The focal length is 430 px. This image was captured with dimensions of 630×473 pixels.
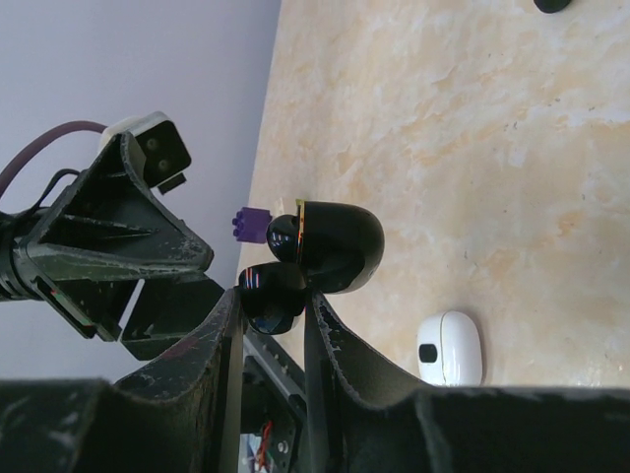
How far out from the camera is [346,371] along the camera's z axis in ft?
0.261

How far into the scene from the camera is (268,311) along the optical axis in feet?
0.422

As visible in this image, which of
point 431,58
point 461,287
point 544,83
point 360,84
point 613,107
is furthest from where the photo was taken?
point 360,84

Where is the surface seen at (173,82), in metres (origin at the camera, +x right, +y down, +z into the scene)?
(-0.249, -0.271, 0.733)

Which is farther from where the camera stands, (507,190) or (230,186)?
(230,186)

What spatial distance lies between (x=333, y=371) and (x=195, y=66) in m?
0.771

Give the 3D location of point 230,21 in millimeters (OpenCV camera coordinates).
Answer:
(-153, -388, 759)

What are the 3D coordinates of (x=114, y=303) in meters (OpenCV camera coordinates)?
(-0.113, 0.037, 0.232)

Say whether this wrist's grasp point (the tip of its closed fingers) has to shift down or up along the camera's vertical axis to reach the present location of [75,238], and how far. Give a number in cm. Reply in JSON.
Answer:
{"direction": "up", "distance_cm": 2.0}

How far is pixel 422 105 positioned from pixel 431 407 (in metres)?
0.354

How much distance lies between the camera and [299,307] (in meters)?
0.131

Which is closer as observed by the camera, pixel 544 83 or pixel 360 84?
pixel 544 83

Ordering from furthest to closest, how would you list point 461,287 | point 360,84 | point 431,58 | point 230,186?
1. point 230,186
2. point 360,84
3. point 431,58
4. point 461,287

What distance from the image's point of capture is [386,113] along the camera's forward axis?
406mm

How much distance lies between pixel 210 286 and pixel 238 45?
65.7 centimetres

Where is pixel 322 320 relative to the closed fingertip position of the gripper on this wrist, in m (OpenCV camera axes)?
(0.015, 0.000, -0.037)

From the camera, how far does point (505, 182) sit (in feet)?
0.907

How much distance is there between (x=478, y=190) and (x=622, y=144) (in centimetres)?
8.9

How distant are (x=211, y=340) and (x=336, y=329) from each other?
30 millimetres

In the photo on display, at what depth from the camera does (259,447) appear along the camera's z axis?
21.34 inches

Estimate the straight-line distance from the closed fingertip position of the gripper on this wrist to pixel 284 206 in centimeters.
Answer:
36.7

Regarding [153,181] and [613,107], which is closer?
[613,107]

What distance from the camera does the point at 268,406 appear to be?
0.539 m

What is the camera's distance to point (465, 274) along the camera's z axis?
29.6cm

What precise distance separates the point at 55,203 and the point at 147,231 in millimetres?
57

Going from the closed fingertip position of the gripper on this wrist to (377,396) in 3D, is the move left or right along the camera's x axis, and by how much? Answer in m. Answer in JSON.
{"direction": "right", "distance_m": 0.023}

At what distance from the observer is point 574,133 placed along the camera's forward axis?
24.0 cm
